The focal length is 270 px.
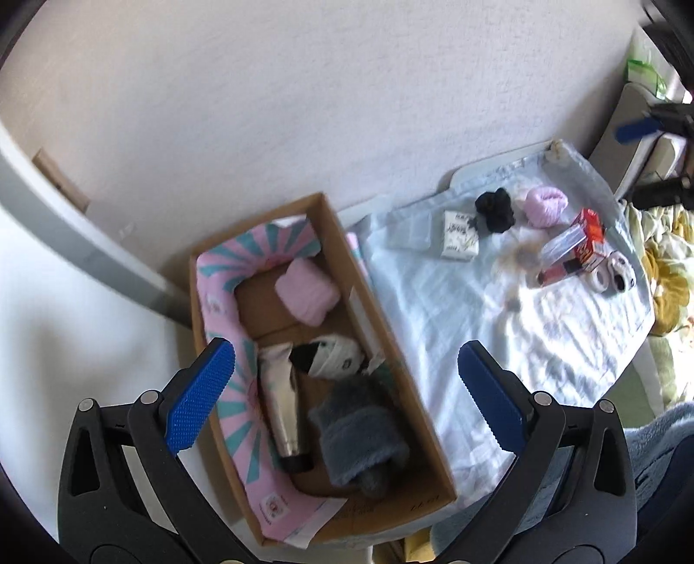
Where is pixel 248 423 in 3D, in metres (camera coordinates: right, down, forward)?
(-0.102, 0.153, 0.232)

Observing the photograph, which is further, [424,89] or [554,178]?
[554,178]

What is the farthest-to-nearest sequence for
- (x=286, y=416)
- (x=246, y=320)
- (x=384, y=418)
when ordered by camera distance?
(x=246, y=320)
(x=286, y=416)
(x=384, y=418)

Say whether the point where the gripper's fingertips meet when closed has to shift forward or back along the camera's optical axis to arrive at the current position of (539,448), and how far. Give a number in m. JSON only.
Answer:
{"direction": "back", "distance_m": 0.087}

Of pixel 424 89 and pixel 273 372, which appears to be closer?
pixel 424 89

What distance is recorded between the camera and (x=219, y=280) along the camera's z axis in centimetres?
30.3

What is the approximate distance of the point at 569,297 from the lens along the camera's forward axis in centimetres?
26.6

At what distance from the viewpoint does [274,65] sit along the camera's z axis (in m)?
0.154

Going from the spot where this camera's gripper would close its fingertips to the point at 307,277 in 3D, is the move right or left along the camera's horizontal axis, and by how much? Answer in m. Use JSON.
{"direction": "left", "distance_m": 0.045}

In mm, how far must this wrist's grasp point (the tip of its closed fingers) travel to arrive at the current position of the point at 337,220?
149

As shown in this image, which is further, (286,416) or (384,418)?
(286,416)

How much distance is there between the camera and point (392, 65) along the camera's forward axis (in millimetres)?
182

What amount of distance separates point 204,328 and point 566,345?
41.9 cm

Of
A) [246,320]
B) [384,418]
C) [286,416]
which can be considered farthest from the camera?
[246,320]

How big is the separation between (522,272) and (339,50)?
1.059 ft

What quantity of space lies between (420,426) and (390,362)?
6.0cm

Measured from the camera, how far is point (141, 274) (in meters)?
0.238

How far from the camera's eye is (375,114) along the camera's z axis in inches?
8.82

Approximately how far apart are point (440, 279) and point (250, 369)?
0.248 m

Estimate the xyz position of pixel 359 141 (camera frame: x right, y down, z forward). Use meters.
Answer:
(0.013, -0.134, 0.246)

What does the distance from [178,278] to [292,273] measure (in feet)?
0.514

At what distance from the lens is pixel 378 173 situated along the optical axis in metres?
0.291

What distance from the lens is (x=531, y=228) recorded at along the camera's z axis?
32.0cm

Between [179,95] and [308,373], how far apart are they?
0.284 metres

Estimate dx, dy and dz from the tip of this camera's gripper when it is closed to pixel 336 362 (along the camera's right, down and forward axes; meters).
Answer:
(-0.011, 0.055, 0.131)

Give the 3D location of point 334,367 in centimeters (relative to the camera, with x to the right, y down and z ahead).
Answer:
(-1.3, 9.4, 26.1)

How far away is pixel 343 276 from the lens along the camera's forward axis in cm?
27.8
